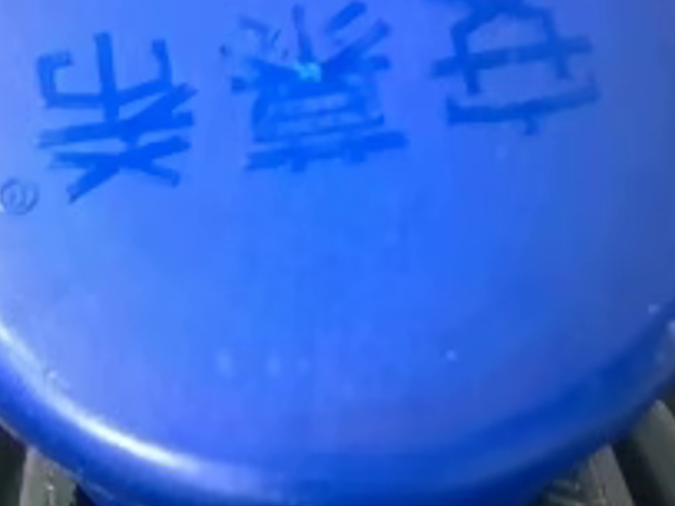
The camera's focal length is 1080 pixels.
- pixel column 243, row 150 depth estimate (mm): 65
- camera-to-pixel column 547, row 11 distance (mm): 71
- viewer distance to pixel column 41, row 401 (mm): 59
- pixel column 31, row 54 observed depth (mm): 68
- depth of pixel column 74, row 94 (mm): 67
